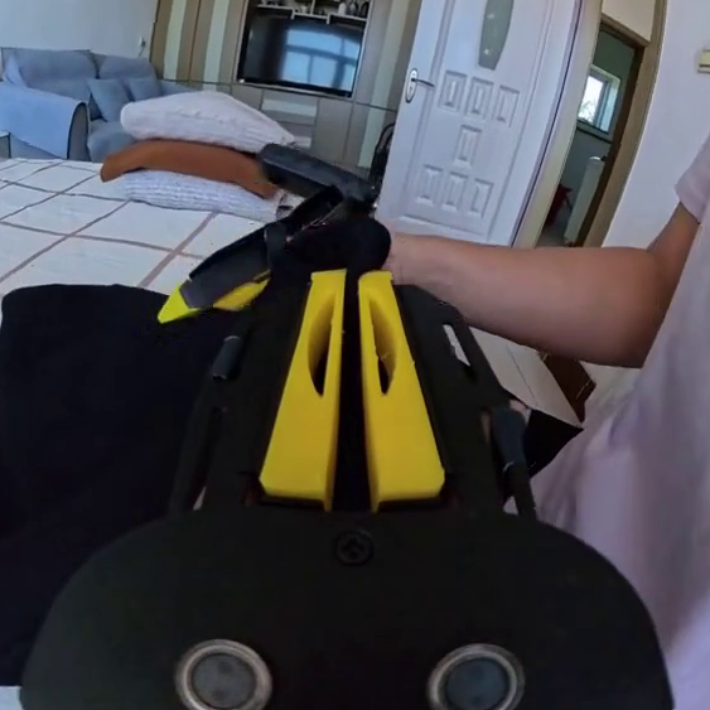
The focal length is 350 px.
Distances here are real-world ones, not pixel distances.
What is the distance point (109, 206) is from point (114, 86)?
246.6cm

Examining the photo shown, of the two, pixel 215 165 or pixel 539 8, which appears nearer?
pixel 215 165

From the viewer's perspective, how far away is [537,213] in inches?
71.58

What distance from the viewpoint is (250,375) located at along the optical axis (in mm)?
85

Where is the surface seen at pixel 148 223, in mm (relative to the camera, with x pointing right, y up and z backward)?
(-323, 190, -463)

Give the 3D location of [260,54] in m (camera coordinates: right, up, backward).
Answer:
(-0.911, 2.830, -2.489)

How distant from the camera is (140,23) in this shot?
188.3cm

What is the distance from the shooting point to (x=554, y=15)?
3.602 ft

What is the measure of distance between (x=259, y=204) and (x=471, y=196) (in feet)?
5.479

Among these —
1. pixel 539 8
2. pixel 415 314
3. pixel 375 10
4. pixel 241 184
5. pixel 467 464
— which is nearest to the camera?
pixel 467 464

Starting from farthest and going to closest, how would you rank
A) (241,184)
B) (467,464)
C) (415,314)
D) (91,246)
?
1. (241,184)
2. (91,246)
3. (415,314)
4. (467,464)

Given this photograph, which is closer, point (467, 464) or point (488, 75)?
point (467, 464)

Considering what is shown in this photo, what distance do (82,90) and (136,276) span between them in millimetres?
2500

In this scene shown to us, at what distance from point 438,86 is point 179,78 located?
281.1cm

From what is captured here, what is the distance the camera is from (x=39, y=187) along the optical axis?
0.497 m

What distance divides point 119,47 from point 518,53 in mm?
3201

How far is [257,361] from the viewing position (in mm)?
88

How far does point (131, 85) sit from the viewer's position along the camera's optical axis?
1885 mm

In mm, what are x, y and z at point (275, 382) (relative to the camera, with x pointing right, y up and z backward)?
(-19, -7, -84)

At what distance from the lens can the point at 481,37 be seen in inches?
49.64

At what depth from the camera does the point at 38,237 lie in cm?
36.7

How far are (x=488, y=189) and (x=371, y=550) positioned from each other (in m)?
2.107

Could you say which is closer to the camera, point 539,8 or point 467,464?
point 467,464
